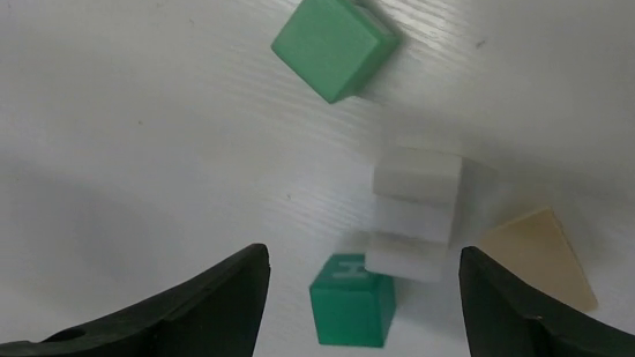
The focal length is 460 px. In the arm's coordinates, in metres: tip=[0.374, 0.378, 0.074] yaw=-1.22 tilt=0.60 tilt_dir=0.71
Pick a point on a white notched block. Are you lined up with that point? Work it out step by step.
White notched block: at (421, 176)
Going straight down, the gripper lands at: (385, 221)
Gap right in the picture ≈ 0.014 m
Gap up in the picture ≈ 0.018 m
Picture right, in the arm's axes = (cos(yaw), sin(yaw)) = (cos(-1.22), sin(-1.22)) = (0.344, -0.939)
Picture up, in the arm's axes = (-sin(yaw), cos(yaw)) = (0.939, 0.344)
Move = gap right × picture right + gap up × picture up = 0.014 × (0.344, -0.939) + 0.018 × (0.939, 0.344) = (0.022, -0.007) m
Goal = tip + move = (0.374, 0.378) + (0.022, -0.007) = (0.396, 0.371) m
Length of the move = √(0.022² + (-0.007)²) = 0.023 m
Lined up (within 0.02 m)? 0.023 ≥ 0.02, so no
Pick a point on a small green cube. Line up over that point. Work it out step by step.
Small green cube: at (352, 299)
Going straight down, the gripper lands at: (385, 221)
Gap right in the picture ≈ -0.010 m
Gap up in the picture ≈ -0.030 m
Picture right, in the arm's axes = (cos(yaw), sin(yaw)) = (cos(-1.22), sin(-1.22)) = (0.344, -0.939)
Picture up, in the arm's axes = (-sin(yaw), cos(yaw)) = (0.939, 0.344)
Move = gap right × picture right + gap up × picture up = -0.010 × (0.344, -0.939) + (-0.030) × (0.939, 0.344) = (-0.032, -0.001) m
Goal = tip + move = (0.374, 0.378) + (-0.032, -0.001) = (0.342, 0.377) m
Length of the move = √((-0.032)² + (-0.001)²) = 0.032 m
Lined up before moving (within 0.02 m)? 0.032 ≥ 0.02, so no
